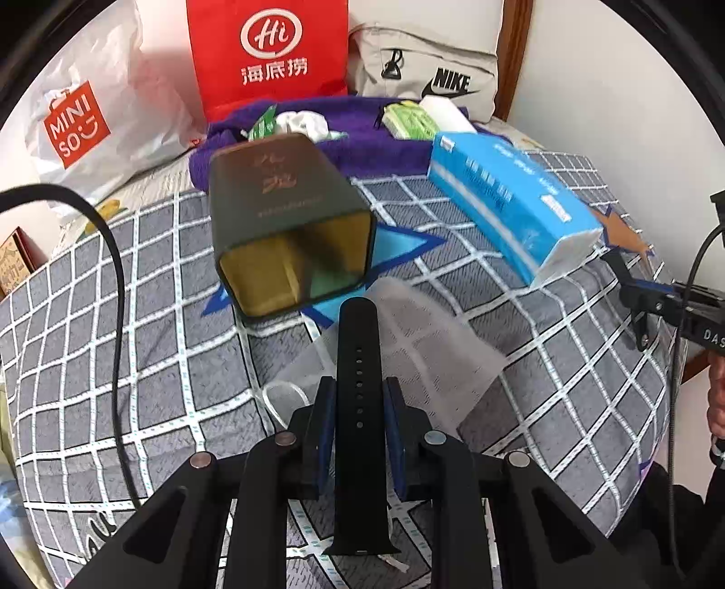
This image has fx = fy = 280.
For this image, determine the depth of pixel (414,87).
33.6 centimeters
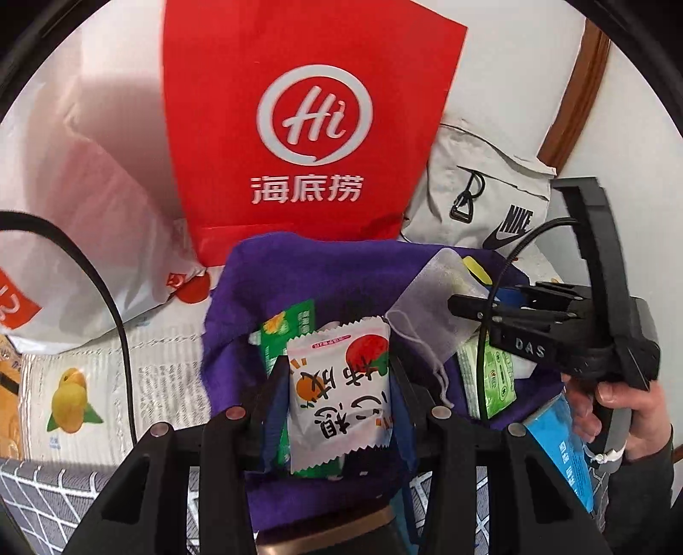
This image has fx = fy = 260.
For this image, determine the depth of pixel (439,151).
24.8 centimeters
